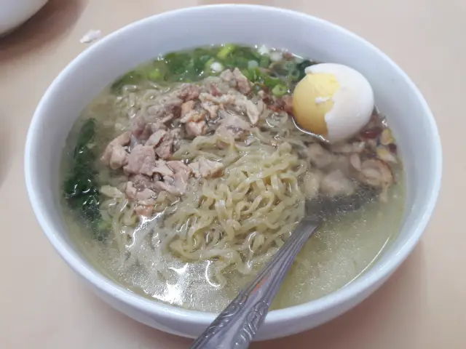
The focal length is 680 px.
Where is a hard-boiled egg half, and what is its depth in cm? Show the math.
Position in the image: (333, 101)
Edges: (293, 94), (373, 108)
Size in the image = sqrt((373 - 293)**2 + (108 - 94)**2) = 81 px
Actual size ~ 4.1 cm
Depth = focal length * actual size / size in the image = 680 * 4.1 / 81 = 34.4 cm
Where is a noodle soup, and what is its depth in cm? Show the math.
Position in the image: (223, 181)
Edges: (62, 161), (403, 201)
Size in the image = sqrt((403 - 62)**2 + (201 - 161)**2) = 343 px
Actual size ~ 16.6 cm
Depth = focal length * actual size / size in the image = 680 * 16.6 / 343 = 32.9 cm
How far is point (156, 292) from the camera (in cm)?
29.7
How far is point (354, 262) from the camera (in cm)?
30.8
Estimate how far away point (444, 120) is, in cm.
37.4
